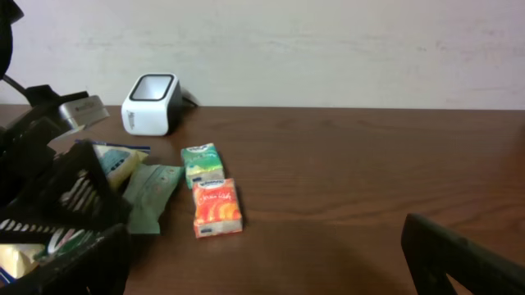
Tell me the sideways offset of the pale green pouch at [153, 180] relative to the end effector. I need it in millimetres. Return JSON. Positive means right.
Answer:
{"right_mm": -135}
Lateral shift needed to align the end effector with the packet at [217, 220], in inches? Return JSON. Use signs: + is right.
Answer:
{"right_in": -1.8}
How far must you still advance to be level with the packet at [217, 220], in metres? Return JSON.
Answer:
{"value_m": 0.156}
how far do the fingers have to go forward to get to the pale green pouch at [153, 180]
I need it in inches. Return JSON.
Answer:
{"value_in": 8.4}
